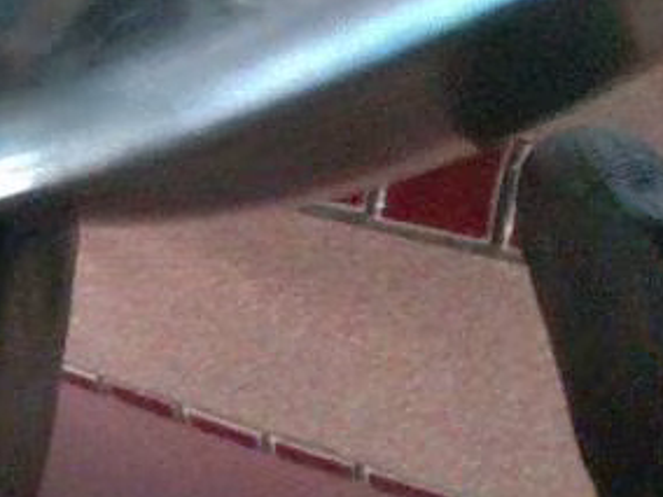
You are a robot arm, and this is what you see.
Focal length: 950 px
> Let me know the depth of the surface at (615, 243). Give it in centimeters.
8 centimeters
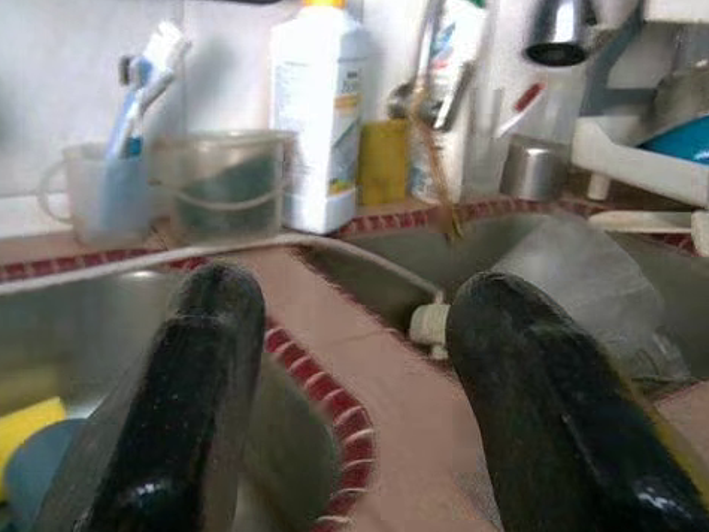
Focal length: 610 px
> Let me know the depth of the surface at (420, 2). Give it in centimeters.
65 centimeters
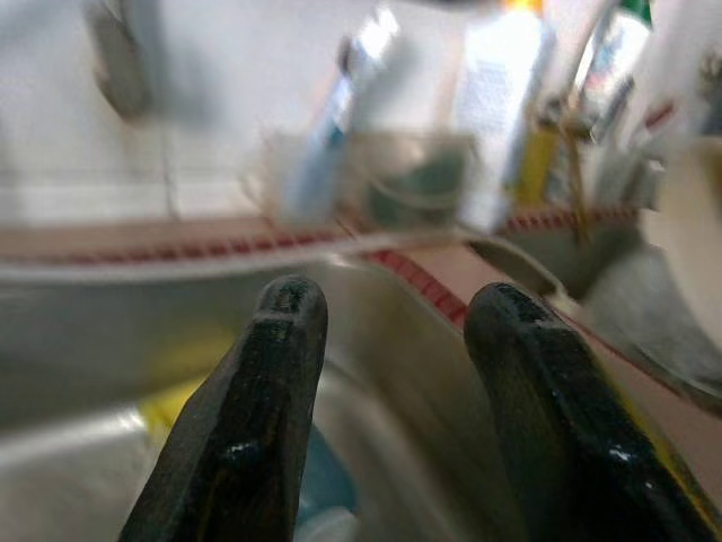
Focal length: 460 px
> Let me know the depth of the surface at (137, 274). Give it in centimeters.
33 centimeters
